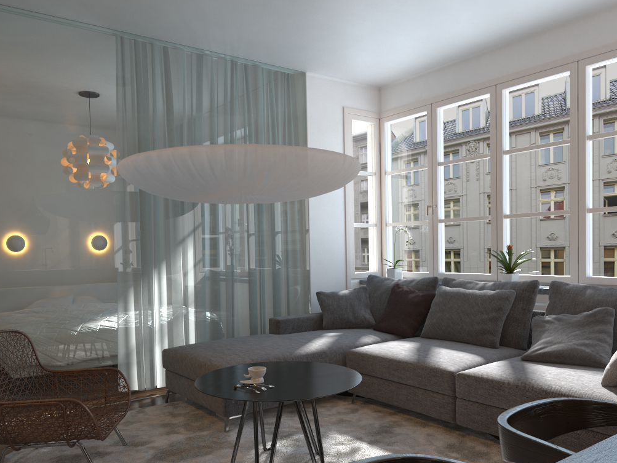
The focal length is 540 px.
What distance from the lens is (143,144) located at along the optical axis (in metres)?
4.24

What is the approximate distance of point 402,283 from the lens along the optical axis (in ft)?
15.3

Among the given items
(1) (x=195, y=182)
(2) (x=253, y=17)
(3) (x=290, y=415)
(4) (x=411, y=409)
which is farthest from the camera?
(2) (x=253, y=17)

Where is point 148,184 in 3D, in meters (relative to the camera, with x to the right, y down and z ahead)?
(-0.89, -0.26, 3.06)

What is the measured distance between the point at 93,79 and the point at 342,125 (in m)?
2.37

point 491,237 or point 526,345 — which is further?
point 491,237

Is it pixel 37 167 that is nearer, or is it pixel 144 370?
pixel 37 167

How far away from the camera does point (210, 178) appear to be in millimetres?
2829

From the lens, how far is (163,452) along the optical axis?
9.69ft

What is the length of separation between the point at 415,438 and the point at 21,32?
3669 mm

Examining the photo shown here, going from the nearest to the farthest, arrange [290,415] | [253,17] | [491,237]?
[290,415], [253,17], [491,237]

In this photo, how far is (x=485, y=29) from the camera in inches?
170

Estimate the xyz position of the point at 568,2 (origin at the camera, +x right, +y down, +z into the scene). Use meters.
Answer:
(1.78, -1.57, 3.87)

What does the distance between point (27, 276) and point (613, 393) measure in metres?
3.58

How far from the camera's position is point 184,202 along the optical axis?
442 centimetres

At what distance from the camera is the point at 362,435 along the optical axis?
3175mm

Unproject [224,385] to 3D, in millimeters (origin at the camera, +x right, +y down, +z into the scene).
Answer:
(-411, 749, 2601)

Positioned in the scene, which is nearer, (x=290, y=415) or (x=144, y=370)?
(x=290, y=415)

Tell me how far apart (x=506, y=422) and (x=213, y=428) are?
2385 mm

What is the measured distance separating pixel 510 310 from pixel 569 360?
75 centimetres

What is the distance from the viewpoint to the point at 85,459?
2.87 m

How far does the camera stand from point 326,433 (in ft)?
10.5

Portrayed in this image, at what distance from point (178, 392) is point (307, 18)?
2848 millimetres
